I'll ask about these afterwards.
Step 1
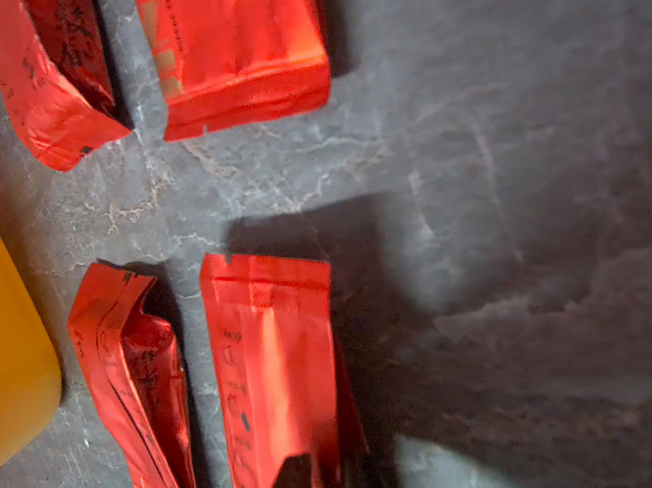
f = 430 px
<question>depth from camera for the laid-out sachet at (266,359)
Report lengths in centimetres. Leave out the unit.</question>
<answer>10.8</answer>
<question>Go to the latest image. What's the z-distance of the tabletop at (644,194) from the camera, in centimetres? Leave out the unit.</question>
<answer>6.7</answer>
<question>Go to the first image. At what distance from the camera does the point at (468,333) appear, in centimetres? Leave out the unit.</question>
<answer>8.9</answer>
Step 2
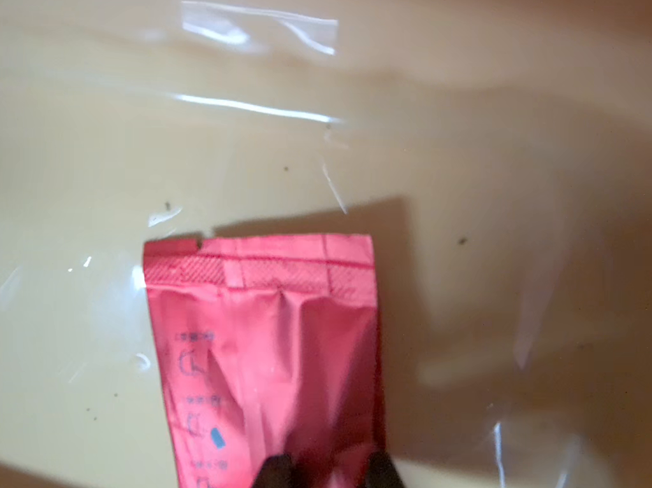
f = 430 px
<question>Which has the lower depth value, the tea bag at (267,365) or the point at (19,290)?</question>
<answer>tea bag at (267,365)</answer>
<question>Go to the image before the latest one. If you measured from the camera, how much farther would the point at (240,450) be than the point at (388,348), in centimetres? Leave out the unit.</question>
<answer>2.1</answer>
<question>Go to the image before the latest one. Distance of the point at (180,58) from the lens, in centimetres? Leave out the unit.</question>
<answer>10.7</answer>
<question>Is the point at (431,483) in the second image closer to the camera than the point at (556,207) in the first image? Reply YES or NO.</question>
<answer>NO</answer>
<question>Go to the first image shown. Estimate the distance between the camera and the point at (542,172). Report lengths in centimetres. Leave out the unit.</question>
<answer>7.4</answer>
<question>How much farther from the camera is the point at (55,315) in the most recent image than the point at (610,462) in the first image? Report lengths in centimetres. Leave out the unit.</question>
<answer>3.6</answer>
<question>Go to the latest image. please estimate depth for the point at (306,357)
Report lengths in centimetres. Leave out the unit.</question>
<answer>8.5</answer>
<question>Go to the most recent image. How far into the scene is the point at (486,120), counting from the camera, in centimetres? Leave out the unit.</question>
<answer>8.6</answer>
